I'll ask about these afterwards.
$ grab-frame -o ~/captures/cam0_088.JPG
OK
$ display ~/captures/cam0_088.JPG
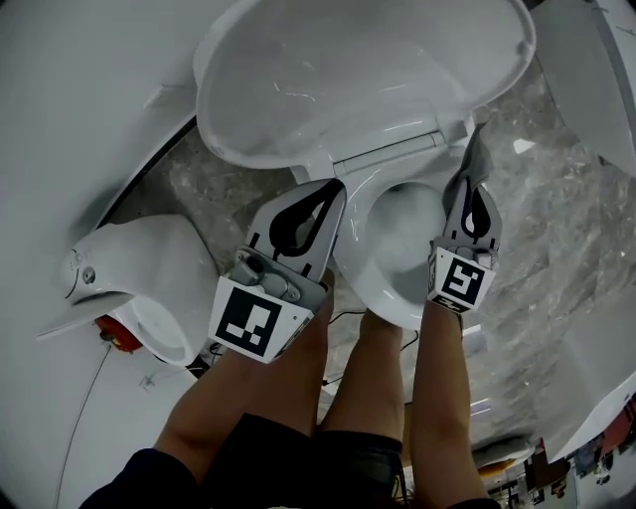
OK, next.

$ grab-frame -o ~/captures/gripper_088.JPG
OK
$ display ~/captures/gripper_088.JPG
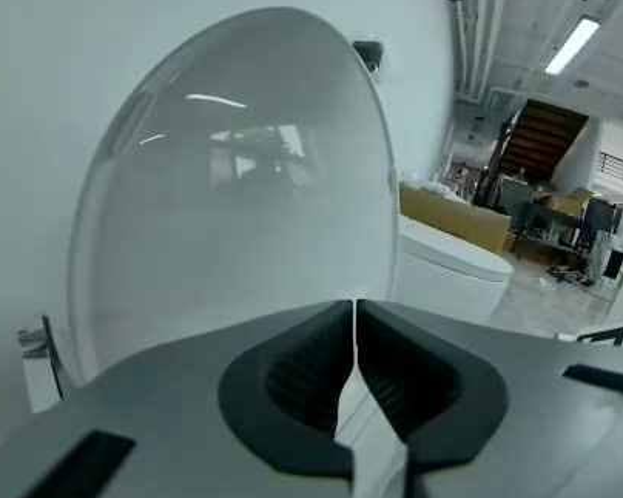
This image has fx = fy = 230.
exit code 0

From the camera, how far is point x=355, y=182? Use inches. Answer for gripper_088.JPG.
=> 10.1
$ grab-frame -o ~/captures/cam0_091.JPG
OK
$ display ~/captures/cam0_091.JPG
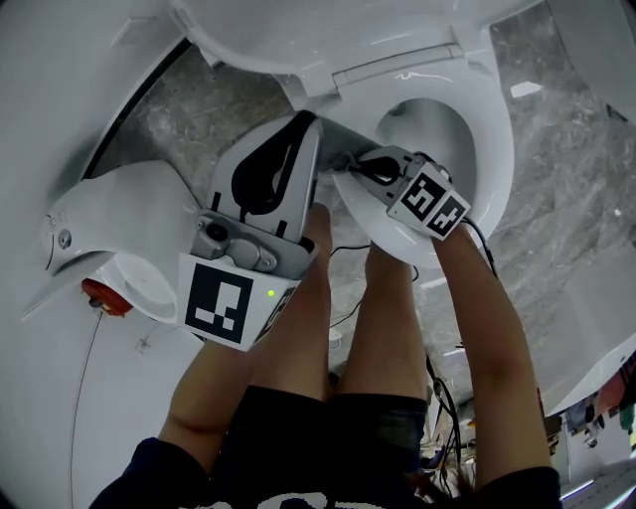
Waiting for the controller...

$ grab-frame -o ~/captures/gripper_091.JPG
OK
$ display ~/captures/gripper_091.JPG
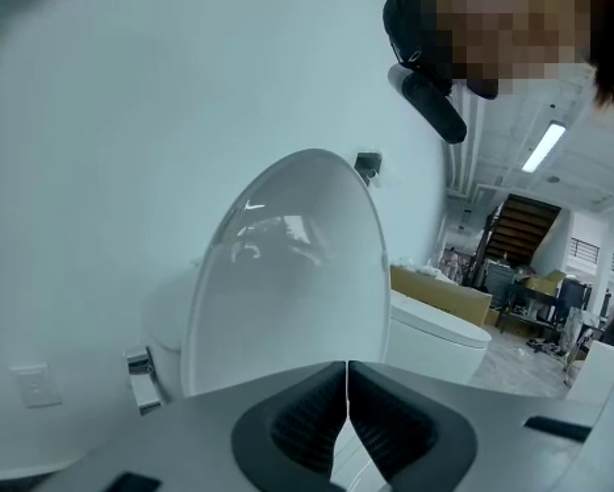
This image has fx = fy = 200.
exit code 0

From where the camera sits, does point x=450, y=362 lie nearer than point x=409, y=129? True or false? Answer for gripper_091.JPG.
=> true
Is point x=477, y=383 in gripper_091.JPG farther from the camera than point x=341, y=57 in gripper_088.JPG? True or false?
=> true
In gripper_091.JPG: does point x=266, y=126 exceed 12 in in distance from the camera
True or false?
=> true
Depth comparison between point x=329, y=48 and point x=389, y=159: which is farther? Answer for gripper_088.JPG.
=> point x=389, y=159
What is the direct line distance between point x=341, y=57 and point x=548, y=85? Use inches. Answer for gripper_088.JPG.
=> 185.3
